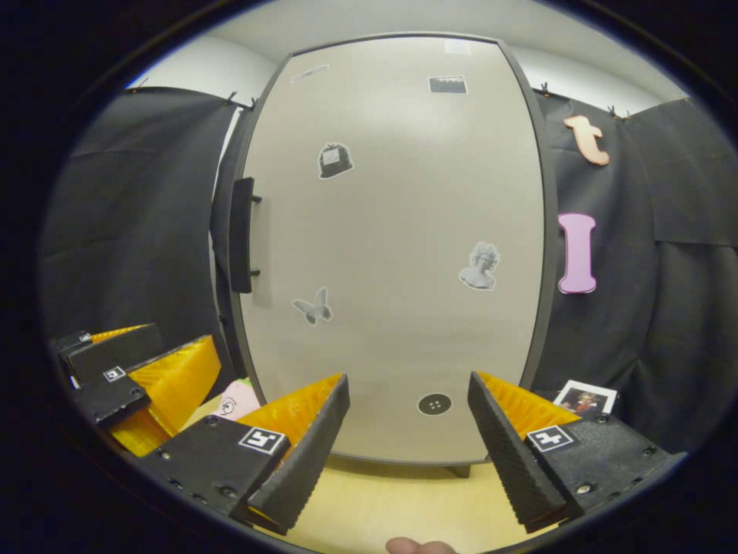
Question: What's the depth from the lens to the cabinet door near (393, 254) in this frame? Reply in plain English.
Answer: Maybe 21.2 centimetres.

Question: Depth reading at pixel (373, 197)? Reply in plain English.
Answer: Roughly 21.0 centimetres.

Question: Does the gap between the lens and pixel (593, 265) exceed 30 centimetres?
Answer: Yes.

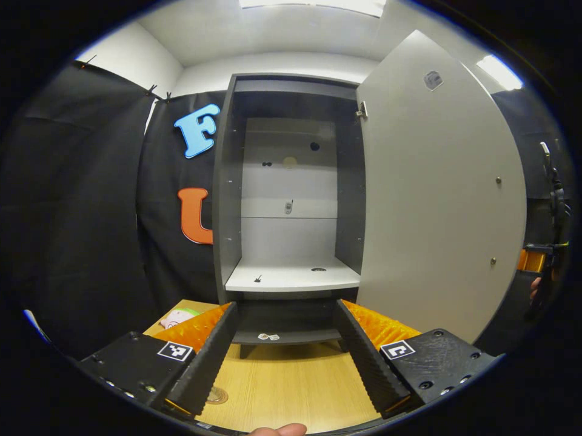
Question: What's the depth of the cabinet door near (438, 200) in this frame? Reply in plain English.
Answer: Maybe 21.8 centimetres.

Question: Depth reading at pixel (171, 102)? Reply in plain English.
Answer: Roughly 83.1 centimetres.

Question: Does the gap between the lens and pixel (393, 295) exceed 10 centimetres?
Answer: Yes.

